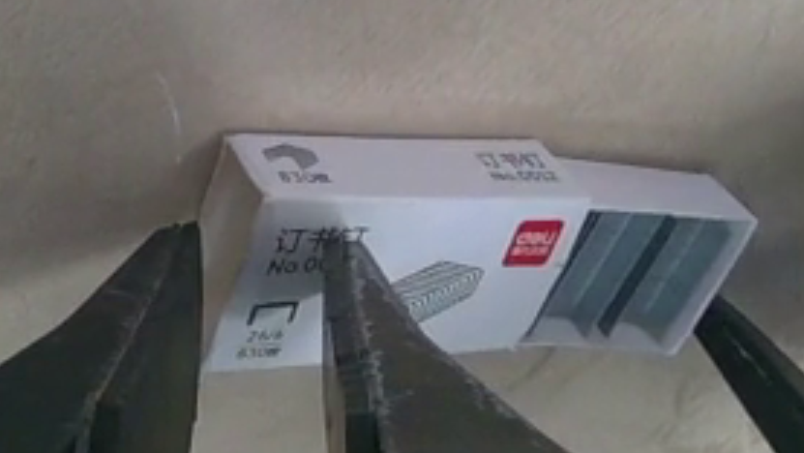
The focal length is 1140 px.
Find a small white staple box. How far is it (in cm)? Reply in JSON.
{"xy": [509, 245], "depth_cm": 16.3}
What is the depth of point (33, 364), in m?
0.096
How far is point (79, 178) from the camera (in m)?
0.147
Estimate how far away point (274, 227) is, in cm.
14.4
